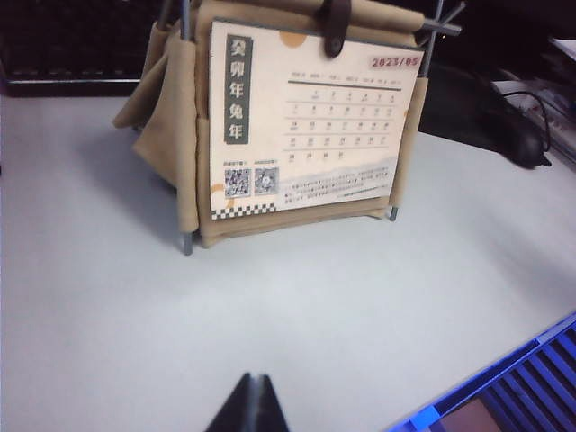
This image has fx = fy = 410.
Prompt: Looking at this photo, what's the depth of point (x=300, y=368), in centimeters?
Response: Approximately 23.3 cm.

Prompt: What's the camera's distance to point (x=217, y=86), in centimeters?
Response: It's roughly 22.9 cm from the lens.

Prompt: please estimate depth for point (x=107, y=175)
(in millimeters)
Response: Close to 287 mm.

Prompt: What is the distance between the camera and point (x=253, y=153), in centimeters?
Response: 25.8 cm or so.

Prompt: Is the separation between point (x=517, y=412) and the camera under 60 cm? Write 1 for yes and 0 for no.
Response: 0

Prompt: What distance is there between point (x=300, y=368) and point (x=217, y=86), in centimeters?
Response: Best guess: 16.6 cm.

